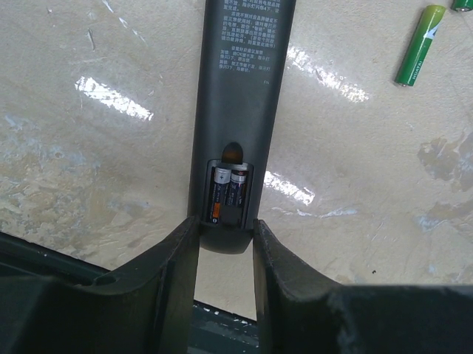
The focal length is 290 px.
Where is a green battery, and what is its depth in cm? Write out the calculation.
Location: (420, 46)
Edge pixels: (410, 40), (428, 48)
Size in the image = √((428 − 410)² + (48 − 40)²) = 20 px
Real size ≈ 1.1 cm
Depth = focal length × real size / size in the image = 290 × 1.1 / 20 = 15.9 cm
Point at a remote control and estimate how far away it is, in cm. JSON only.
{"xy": [243, 88], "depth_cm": 15.5}
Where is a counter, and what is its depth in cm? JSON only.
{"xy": [111, 147], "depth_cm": 17.9}
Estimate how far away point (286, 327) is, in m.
0.06
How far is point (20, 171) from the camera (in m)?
0.18
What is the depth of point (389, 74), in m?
0.18
